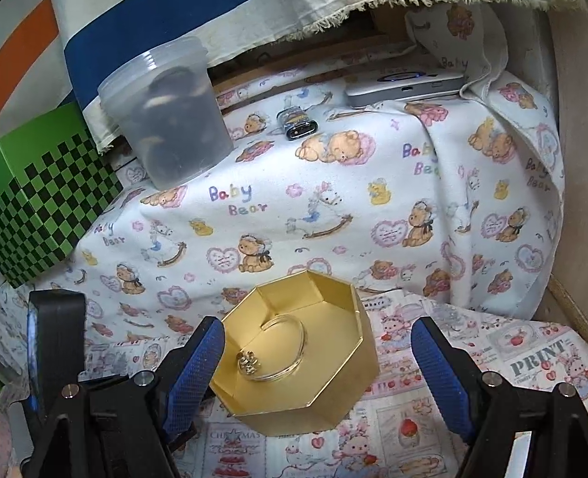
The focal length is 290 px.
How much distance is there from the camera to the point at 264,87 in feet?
0.815

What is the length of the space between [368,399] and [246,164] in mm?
175

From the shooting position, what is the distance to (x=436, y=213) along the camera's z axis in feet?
0.645

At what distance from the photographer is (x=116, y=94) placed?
15.8cm

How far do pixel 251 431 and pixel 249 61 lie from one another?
376mm

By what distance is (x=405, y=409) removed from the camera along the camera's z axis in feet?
0.493

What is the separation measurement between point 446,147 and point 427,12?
14.7cm

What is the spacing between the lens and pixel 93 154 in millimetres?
257

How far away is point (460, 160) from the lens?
0.523 feet

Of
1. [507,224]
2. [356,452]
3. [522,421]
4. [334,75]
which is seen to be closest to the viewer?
[522,421]

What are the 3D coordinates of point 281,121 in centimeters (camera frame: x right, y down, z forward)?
(-1.1, -9.5, 21.8)

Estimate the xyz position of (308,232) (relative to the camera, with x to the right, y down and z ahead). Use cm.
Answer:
(1.0, -0.5, 20.5)

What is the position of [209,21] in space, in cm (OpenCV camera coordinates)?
(-8.0, -19.3, 19.3)

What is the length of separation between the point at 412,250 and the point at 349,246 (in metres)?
0.051

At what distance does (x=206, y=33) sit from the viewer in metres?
0.199

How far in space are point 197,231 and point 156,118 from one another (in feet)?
0.296

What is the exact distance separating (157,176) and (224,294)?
11.5 cm

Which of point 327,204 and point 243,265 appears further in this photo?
point 243,265

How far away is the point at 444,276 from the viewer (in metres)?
0.232

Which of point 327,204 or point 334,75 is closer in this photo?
point 327,204

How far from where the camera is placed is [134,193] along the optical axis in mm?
236

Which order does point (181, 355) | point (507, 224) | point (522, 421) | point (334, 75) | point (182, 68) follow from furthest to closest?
point (334, 75) → point (507, 224) → point (182, 68) → point (181, 355) → point (522, 421)

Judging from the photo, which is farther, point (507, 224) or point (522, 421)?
point (507, 224)
